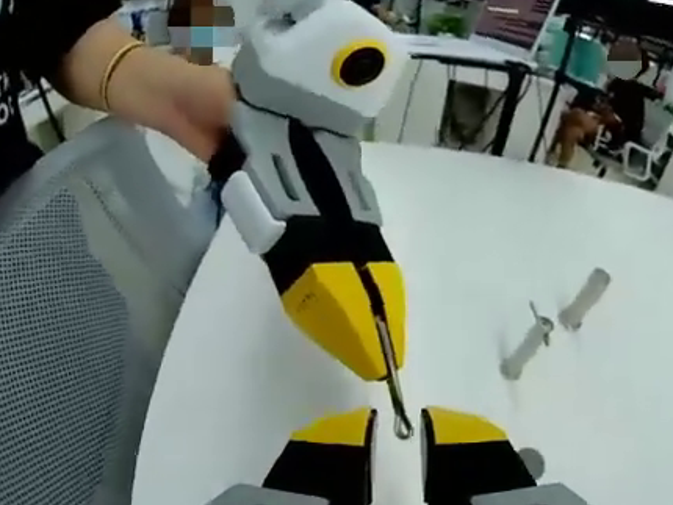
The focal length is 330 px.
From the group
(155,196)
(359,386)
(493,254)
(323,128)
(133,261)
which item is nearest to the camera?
(323,128)

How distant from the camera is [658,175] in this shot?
2035 millimetres

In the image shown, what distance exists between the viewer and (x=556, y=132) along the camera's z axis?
175.4 centimetres

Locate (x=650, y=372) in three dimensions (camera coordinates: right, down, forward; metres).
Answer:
(0.298, 0.118, 0.195)

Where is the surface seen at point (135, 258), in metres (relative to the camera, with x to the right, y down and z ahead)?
(-0.192, 0.004, 0.272)

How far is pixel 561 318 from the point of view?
0.25 meters

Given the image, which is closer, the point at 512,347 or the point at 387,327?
the point at 387,327

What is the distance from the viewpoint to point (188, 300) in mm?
276

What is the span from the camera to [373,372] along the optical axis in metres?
0.12

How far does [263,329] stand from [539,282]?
0.27 m

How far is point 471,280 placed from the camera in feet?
0.97

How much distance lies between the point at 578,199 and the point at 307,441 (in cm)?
55.2

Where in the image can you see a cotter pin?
(393, 377)

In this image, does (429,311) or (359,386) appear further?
(429,311)

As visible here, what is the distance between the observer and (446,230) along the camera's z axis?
35.4 cm

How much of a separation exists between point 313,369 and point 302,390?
0.060 feet

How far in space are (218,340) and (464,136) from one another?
7.353 feet

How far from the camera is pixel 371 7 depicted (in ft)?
8.77
